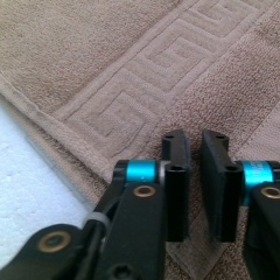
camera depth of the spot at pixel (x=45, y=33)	16.2 centimetres
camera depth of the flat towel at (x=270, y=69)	12.3 centimetres
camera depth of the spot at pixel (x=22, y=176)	12.4 centimetres
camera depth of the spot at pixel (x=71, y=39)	15.8 centimetres
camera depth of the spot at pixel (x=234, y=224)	7.6 centimetres
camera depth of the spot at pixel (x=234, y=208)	7.5 centimetres
